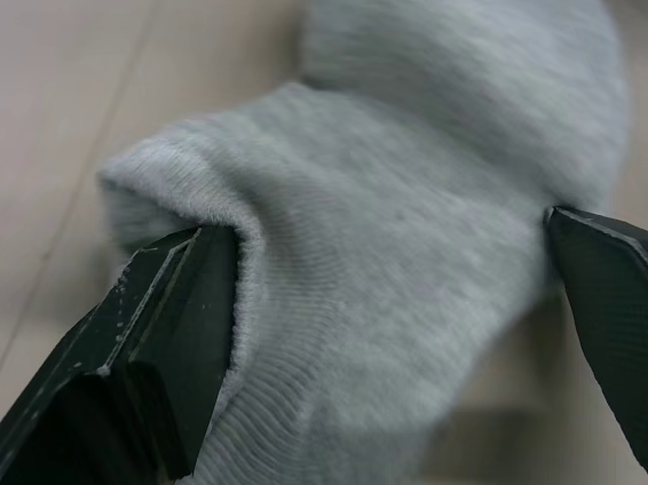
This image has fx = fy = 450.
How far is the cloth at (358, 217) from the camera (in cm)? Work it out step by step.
True span ~ 7.7 cm
Edge pixels: (217, 114), (507, 326)
Apparent span = sqrt((507 - 217)**2 + (326 - 114)**2) = 359 px
Depth = focal length * true span / apparent span = 450 * 7.7 / 359 = 9.7 cm
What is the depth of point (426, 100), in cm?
10.0
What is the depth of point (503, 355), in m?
0.089
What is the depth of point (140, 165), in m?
0.086
